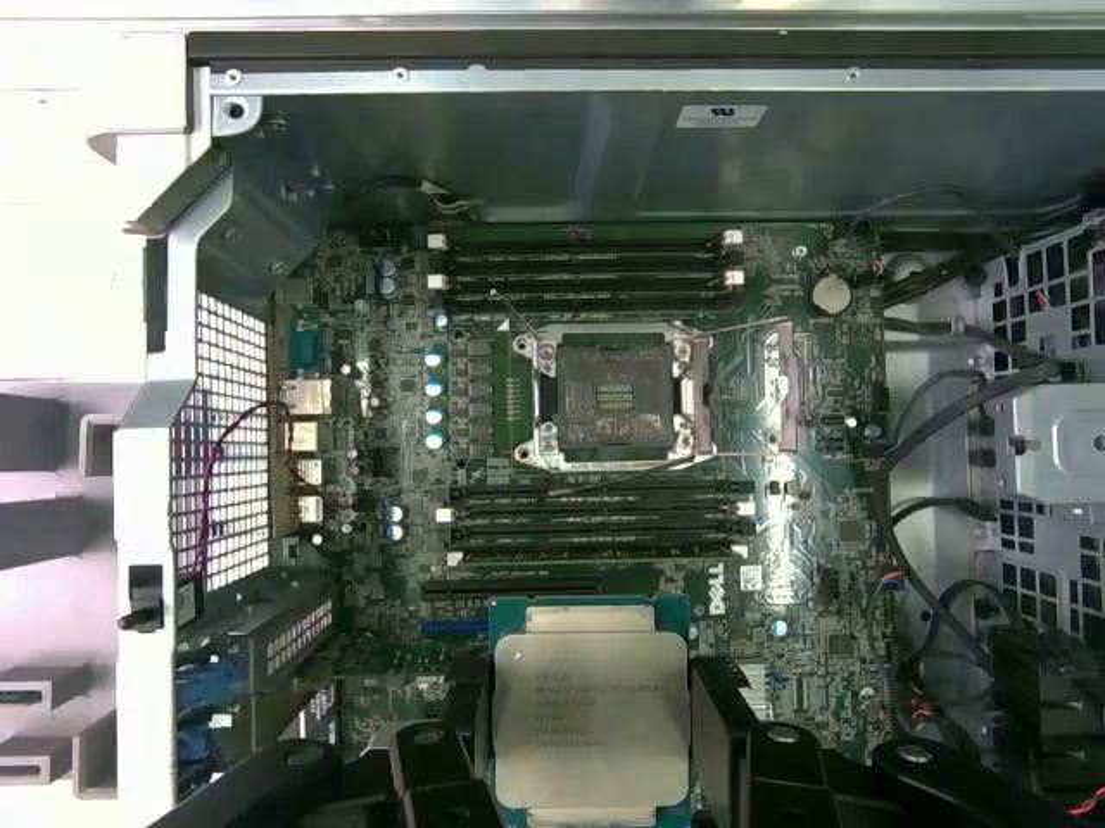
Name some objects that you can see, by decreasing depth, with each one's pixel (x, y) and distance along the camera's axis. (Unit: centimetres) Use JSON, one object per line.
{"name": "black cable", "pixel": [985, 337], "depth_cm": 36.2}
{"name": "black cable", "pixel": [976, 509], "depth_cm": 36.2}
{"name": "black RAM slot", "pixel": [660, 302], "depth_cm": 35.3}
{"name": "black RAM slot", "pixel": [515, 285], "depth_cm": 35.2}
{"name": "metal CPU socket", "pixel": [625, 395], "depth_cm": 35.1}
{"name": "black RAM slot", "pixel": [643, 521], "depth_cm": 34.9}
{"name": "black cable", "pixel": [881, 513], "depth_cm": 34.9}
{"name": "green computer motherboard", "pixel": [694, 411], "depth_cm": 34.5}
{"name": "black RAM slot", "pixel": [473, 589], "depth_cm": 34.4}
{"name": "black cable", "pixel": [953, 592], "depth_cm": 34.3}
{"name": "black cable", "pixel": [444, 200], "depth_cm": 32.6}
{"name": "black cable", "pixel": [1041, 373], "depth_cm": 28.6}

